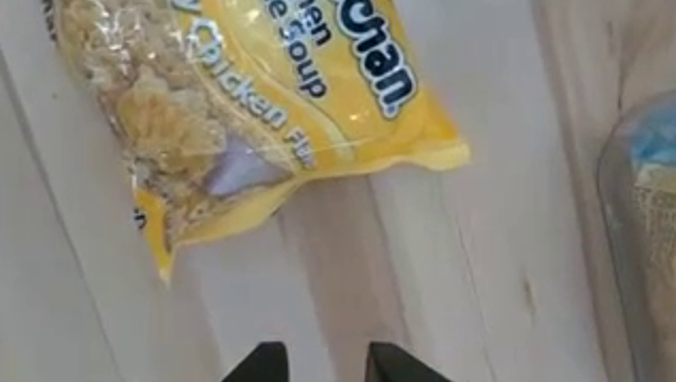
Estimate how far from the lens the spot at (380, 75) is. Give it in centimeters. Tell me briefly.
Somewhere near 24.1 centimetres.
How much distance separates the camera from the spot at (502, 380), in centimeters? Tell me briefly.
30.0 centimetres.
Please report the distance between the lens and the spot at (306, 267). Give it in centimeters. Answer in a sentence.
The depth is 28.4 centimetres.
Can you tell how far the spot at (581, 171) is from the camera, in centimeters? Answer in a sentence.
That's 29.0 centimetres.
